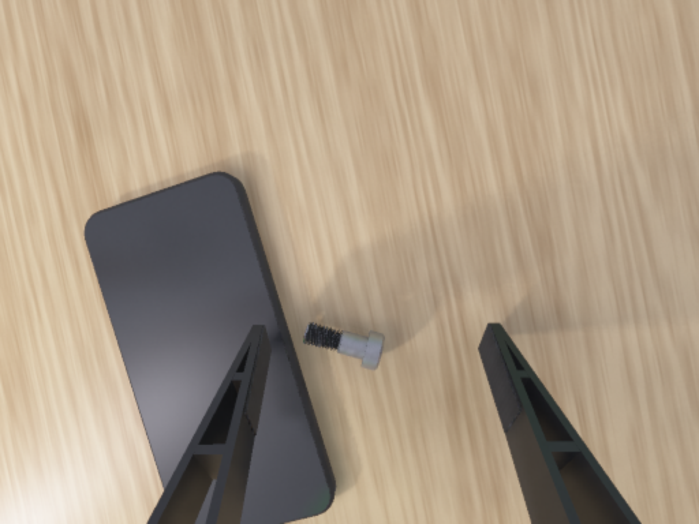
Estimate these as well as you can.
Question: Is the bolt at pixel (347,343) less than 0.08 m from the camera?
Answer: No.

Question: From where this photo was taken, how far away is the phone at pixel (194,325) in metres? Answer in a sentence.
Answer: It's 0.156 m away.

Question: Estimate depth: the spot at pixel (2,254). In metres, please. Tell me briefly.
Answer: Maybe 0.171 m.

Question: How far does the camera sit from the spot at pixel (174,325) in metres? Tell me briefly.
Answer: Close to 0.156 m.

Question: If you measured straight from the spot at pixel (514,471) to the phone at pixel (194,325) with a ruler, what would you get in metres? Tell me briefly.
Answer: Around 0.151 m, point to point.

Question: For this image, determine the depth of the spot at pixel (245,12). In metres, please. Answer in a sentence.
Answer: I'd estimate 0.158 m.

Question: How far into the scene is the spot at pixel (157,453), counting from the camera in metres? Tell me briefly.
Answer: Around 0.159 m.

